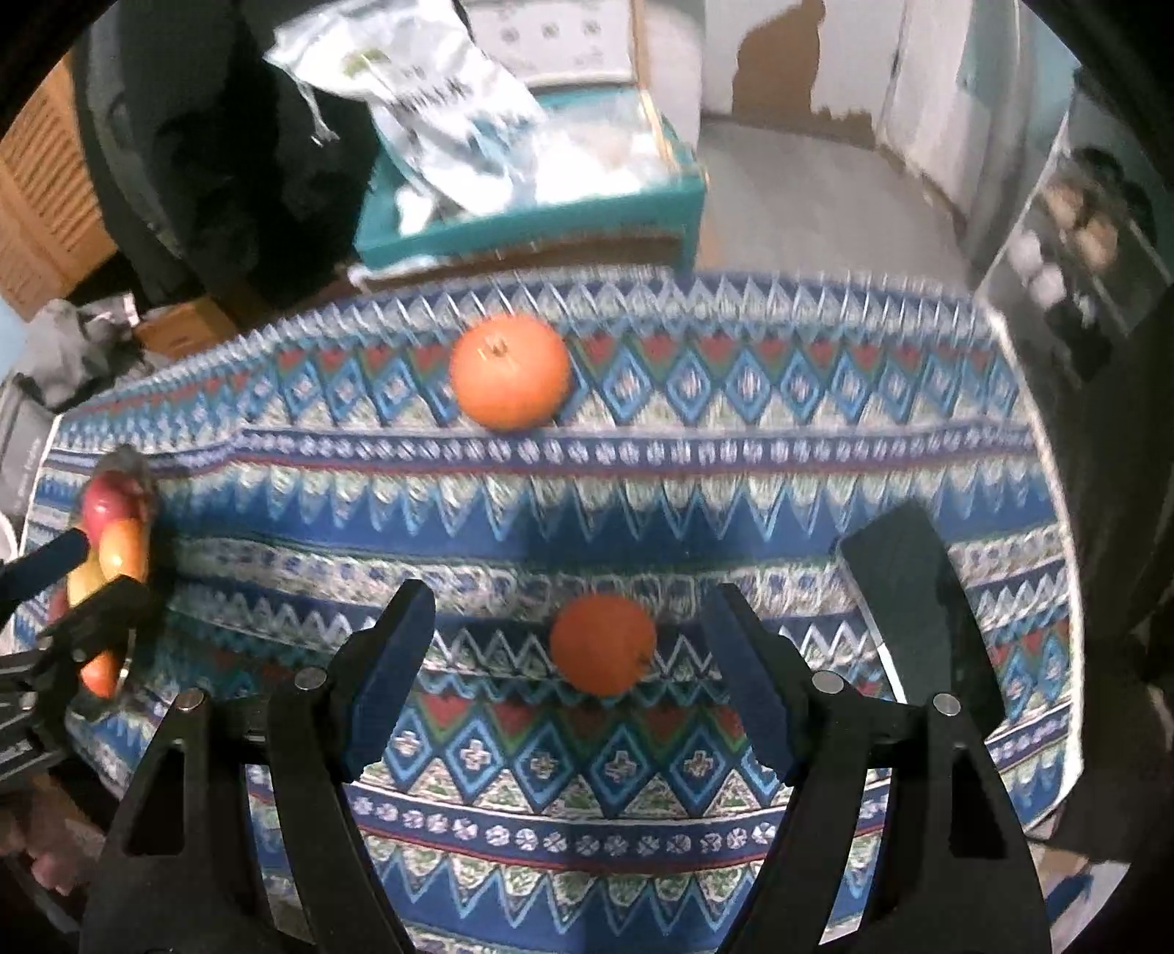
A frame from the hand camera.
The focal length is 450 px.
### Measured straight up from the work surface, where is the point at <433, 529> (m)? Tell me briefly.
It's 0.000 meters up.

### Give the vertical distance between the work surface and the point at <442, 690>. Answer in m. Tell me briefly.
It's 0.000 meters up.

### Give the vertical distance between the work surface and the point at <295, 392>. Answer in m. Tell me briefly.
It's 0.020 meters up.

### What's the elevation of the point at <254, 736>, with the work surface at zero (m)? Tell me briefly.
It's 0.161 meters up.

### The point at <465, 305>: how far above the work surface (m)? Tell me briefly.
It's 0.024 meters up.

